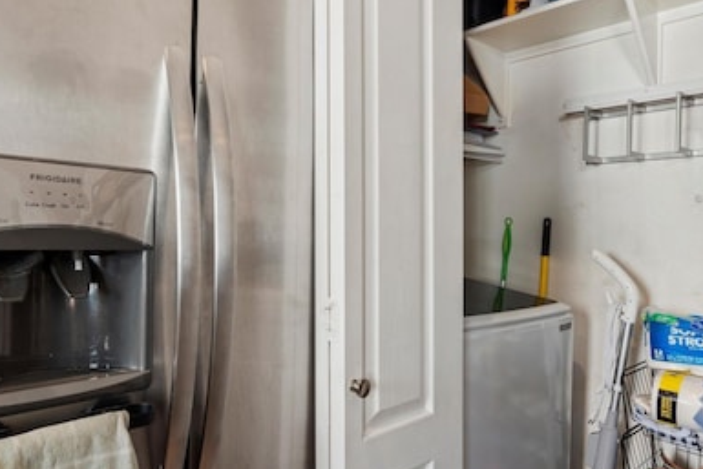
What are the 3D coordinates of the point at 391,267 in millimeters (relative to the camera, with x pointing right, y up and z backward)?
(81, -69, -1145)

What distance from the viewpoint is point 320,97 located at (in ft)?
3.49

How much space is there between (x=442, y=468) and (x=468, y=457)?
0.17 m

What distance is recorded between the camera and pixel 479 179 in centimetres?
226

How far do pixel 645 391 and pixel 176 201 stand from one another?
162cm

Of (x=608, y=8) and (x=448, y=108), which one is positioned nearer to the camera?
(x=448, y=108)

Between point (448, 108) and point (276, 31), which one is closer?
point (276, 31)

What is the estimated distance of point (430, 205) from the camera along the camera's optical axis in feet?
4.14

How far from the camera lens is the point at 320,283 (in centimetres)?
107

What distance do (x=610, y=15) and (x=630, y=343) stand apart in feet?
3.49

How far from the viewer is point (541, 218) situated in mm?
2081

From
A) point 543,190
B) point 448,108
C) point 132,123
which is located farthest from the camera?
point 543,190

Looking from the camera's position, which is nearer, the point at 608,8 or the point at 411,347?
the point at 411,347

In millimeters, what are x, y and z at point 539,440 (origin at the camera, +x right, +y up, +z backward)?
(558, -617, -1672)

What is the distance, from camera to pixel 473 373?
1.44 metres

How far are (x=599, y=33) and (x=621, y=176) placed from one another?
0.49 metres

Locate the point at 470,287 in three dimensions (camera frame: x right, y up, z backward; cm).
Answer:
(38, -17, -181)

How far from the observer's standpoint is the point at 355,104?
1.07 metres

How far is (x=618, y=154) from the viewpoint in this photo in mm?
1919

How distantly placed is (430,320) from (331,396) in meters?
0.32

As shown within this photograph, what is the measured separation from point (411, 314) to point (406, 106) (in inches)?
17.7

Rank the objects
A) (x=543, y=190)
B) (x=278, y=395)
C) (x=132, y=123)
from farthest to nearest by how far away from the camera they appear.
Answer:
(x=543, y=190) > (x=278, y=395) > (x=132, y=123)

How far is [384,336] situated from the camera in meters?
1.12
